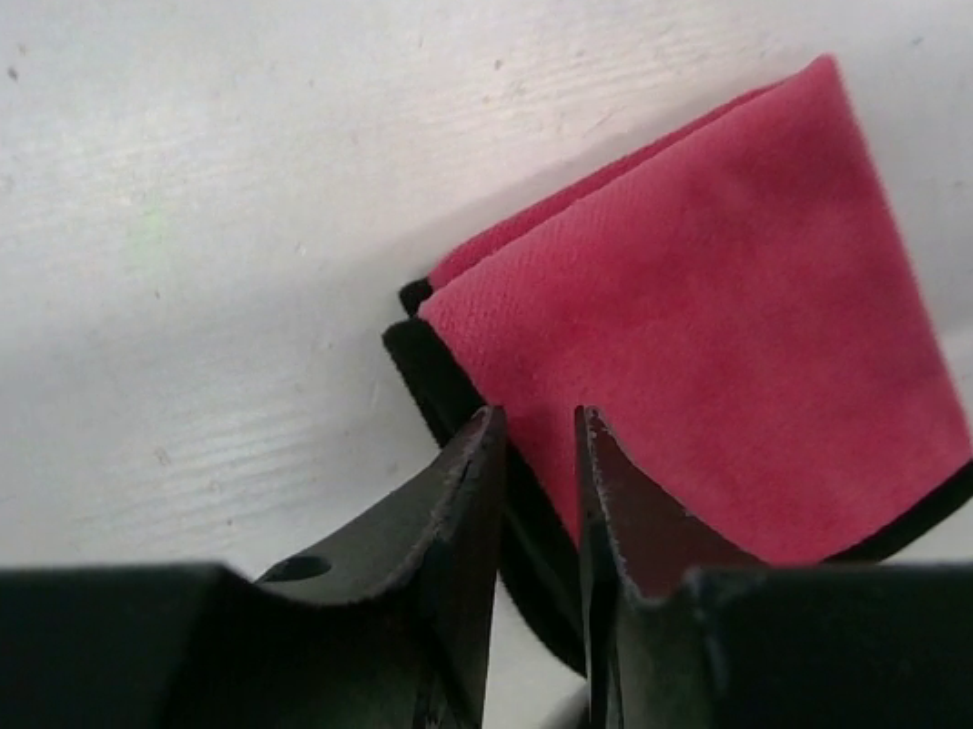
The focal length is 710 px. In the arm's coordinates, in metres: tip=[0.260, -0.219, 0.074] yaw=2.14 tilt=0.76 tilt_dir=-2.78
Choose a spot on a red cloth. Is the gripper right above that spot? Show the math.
Red cloth: pixel (712, 291)
Spot straight below the gripper: (520, 378)
Gap right in the picture ≈ 0.054 m
Gap up in the picture ≈ 0.021 m
Picture right, in the arm's axes = (cos(yaw), sin(yaw)) = (cos(2.14), sin(2.14)) = (-0.539, 0.842)
Picture up, in the arm's axes = (-sin(yaw), cos(yaw)) = (-0.842, -0.539)
Move = gap right × picture right + gap up × picture up = 0.054 × (-0.539, 0.842) + 0.021 × (-0.842, -0.539) = (-0.047, 0.034) m
New position = tip + move = (0.260, -0.219) + (-0.047, 0.034) = (0.213, -0.185) m
Distance to move = √((-0.047)² + 0.034²) = 0.058 m
Lined up (within 0.02 m)? 0.058 ≥ 0.02, so no
